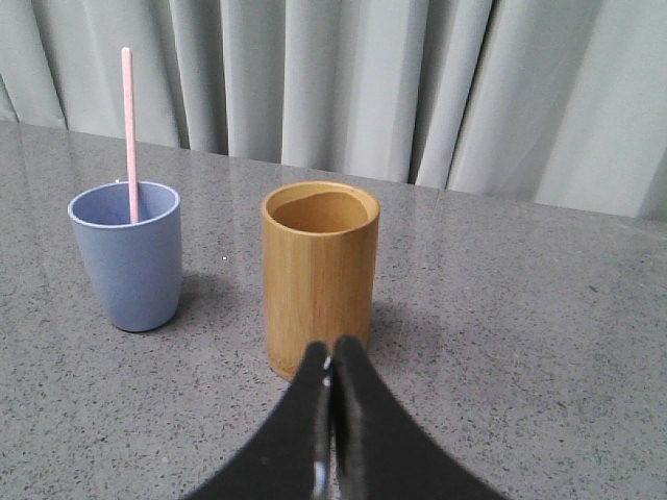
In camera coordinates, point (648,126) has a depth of twenty-four inches.
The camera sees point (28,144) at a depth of thirty inches.
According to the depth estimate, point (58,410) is fourteen inches from the camera.
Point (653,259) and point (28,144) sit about thirty-three inches from each other.
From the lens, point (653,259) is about twenty-two inches away.
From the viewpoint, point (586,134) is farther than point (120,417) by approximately twelve inches.
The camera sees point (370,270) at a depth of fourteen inches.
